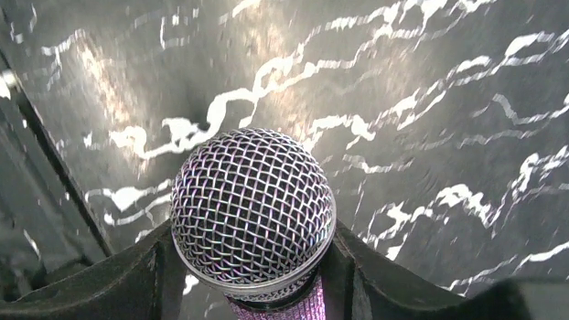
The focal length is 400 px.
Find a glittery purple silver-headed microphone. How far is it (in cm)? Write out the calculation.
Pixel: (253, 203)
Edge pixels: (181, 256), (319, 261)
Size in the image = sqrt((319 - 181)**2 + (261 - 256)**2) = 138 px
Actual size ~ 3.9 cm
Depth = focal length * actual size / size in the image = 400 * 3.9 / 138 = 11.3 cm
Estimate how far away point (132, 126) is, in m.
0.264
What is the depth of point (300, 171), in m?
0.115
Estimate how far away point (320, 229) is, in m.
0.114
